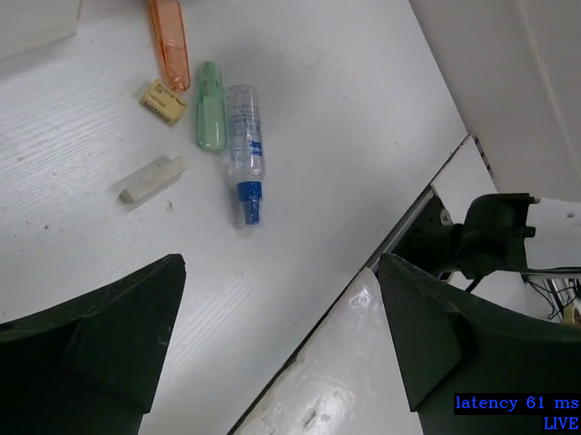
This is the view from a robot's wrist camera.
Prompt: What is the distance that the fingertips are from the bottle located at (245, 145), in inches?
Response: 7.6 inches

